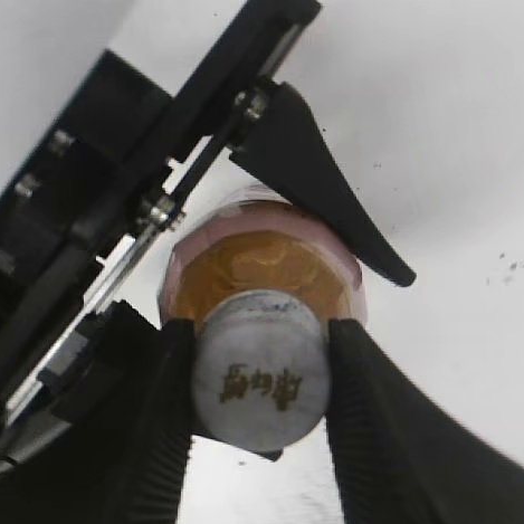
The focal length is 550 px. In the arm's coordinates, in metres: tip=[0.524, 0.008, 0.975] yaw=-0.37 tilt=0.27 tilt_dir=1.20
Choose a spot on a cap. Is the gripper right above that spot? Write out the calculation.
Cap: pixel (258, 383)
Going straight down, the gripper lands at: (263, 362)
Gap right in the picture ~ -0.002 m
Gap up in the picture ~ 0.002 m
Picture right, in the arm's axes = (cos(yaw), sin(yaw)) = (cos(-0.37), sin(-0.37)) = (0.932, -0.362)
Picture up, in the arm's axes = (-sin(yaw), cos(yaw)) = (0.362, 0.932)
Move = gap right * picture right + gap up * picture up = -0.002 * (0.932, -0.362) + 0.002 * (0.362, 0.932) = (-0.001, 0.003) m
Goal = tip + move = (0.524, 0.008) + (-0.001, 0.003) = (0.523, 0.011) m
Distance to move = sqrt((-0.001)**2 + 0.003**2) = 0.003 m
Lined up (within 0.02 m)? 0.003 < 0.02, so yes
